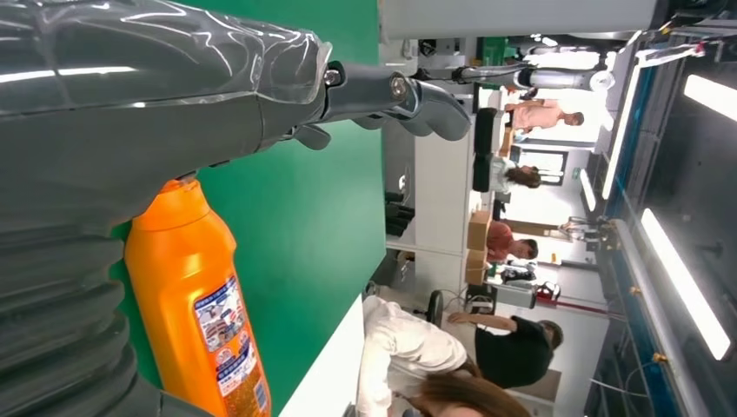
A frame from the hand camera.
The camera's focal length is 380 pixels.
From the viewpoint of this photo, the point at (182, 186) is 26.8 cm away.
